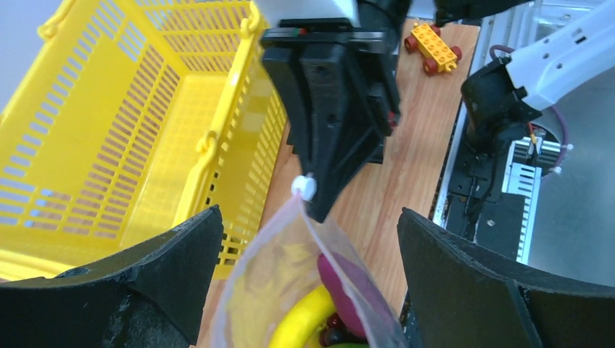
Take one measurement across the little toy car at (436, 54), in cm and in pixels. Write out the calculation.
True size ≈ 10.4 cm
Edges: (411, 30), (452, 70)
Apparent size = √((452 − 411)² + (70 − 30)²) = 57 px
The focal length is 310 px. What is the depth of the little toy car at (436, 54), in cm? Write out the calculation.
Distance from the camera = focal length × true size ÷ apparent size = 310 × 10.4 ÷ 57 = 56.6 cm
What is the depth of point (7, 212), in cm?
39.2
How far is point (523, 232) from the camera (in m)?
0.43
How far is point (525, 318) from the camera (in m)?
0.06
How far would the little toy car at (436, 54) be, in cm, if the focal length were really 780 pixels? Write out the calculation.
Distance from the camera = focal length × true size ÷ apparent size = 780 × 10.4 ÷ 57 = 142.3 cm
